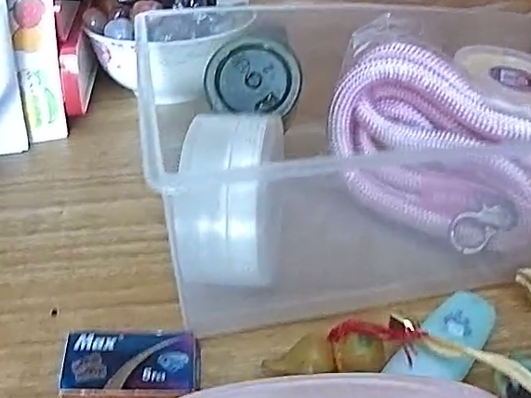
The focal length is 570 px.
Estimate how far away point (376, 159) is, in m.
0.171
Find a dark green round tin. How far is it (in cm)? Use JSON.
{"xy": [255, 72], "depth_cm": 22.3}
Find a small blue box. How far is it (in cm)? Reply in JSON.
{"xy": [131, 366], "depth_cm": 18.3}
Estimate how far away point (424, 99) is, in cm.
23.6
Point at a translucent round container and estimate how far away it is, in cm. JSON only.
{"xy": [232, 197], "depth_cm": 16.4}
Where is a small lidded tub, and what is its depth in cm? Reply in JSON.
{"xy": [515, 76], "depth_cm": 25.9}
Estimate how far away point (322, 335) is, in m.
0.197
